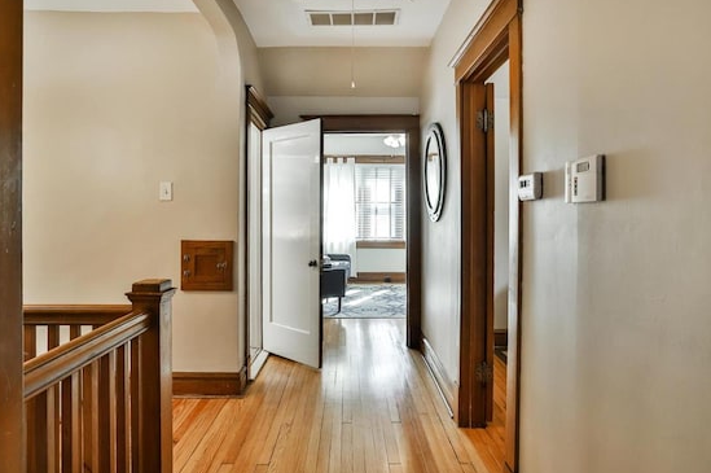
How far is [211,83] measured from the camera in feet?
10.1

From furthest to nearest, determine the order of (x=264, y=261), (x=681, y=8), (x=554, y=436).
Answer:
(x=264, y=261) > (x=554, y=436) > (x=681, y=8)

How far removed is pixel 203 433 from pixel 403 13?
2870 mm

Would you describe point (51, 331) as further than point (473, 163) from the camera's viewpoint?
No

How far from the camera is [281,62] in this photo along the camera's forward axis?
3821 millimetres

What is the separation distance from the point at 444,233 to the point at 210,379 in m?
1.86

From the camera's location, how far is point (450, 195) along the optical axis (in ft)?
9.88

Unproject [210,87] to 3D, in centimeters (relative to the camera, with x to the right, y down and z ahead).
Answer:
(-97, -99, 308)

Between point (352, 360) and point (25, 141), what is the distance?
2.86m

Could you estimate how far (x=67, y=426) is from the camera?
1.40 m

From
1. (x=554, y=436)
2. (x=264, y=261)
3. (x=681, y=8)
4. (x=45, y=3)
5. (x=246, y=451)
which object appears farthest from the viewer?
(x=264, y=261)

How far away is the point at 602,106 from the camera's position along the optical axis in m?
1.20

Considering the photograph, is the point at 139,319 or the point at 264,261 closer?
the point at 139,319

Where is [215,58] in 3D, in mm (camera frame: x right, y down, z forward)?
(-929, -1176, 3078)

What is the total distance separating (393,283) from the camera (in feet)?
29.1

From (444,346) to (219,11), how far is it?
2.50m

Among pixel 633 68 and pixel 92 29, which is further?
pixel 92 29

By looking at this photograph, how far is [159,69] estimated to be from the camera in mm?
3076

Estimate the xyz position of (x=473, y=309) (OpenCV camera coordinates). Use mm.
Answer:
(656, 406, 2640)

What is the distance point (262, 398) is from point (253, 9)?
2570 mm

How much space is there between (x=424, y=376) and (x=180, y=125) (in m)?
2.49

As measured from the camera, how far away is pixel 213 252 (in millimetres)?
3097

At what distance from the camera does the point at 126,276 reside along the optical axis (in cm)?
310
